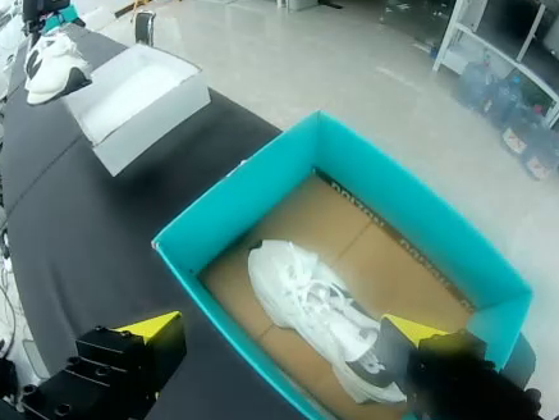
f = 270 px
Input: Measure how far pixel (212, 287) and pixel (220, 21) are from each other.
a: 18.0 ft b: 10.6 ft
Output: b
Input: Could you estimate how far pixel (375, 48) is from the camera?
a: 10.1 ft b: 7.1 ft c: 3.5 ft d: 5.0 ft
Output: b
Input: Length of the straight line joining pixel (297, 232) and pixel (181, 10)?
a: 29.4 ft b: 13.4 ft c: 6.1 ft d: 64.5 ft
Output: b
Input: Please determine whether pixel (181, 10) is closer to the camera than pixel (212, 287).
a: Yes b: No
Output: b
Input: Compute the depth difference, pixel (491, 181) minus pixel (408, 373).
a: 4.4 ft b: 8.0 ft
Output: a
